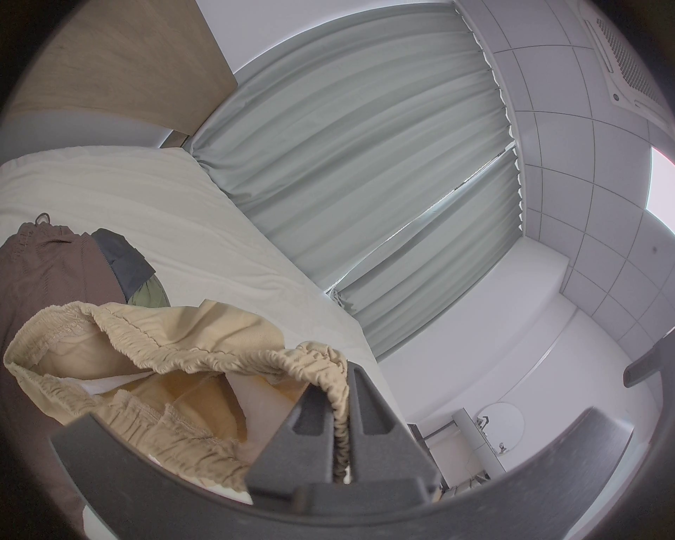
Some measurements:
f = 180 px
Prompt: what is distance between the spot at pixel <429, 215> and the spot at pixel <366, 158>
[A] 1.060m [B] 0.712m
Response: [B] 0.712m

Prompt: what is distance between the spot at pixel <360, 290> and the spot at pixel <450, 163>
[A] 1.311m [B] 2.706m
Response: [A] 1.311m

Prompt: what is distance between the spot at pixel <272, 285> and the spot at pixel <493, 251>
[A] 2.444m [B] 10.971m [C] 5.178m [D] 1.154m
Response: [A] 2.444m

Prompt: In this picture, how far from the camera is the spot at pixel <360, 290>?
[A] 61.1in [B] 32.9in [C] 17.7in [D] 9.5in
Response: [A] 61.1in

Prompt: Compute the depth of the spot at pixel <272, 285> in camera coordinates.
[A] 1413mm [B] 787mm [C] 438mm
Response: [B] 787mm

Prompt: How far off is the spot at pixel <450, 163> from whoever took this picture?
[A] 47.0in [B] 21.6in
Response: [A] 47.0in

